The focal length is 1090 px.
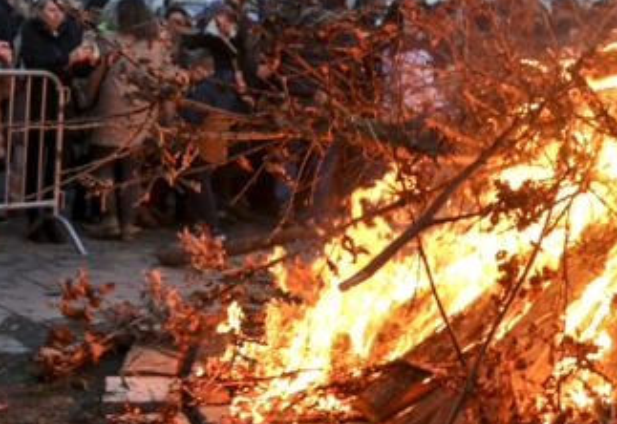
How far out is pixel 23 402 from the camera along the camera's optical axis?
467 centimetres

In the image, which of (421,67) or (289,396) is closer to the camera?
(289,396)

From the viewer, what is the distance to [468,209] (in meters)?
4.62

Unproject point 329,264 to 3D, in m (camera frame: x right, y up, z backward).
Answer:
(0.08, -0.21, -4.63)

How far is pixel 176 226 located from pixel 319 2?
3971 mm

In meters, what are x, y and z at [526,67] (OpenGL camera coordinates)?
(0.85, 0.58, -4.44)

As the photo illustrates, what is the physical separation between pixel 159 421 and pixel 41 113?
15.5 ft

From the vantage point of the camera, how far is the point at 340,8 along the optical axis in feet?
21.0

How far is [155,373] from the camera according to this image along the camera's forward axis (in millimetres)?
4749

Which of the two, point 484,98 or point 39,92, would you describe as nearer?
point 484,98

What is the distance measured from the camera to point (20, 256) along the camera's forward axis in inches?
306

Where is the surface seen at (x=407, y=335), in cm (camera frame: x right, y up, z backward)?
(38, -48, -451)

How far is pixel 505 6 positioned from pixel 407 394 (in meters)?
3.22

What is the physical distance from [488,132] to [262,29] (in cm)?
182

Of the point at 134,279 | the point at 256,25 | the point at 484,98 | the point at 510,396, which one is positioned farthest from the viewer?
the point at 134,279

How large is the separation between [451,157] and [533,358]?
0.88 metres

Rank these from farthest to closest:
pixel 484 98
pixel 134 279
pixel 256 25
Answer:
pixel 134 279 > pixel 256 25 > pixel 484 98

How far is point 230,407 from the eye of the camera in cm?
437

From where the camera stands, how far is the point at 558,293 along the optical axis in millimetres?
4202

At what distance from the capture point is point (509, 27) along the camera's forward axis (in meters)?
5.71

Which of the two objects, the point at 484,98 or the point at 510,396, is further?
the point at 484,98

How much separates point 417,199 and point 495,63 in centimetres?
77

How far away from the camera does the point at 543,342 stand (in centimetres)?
412
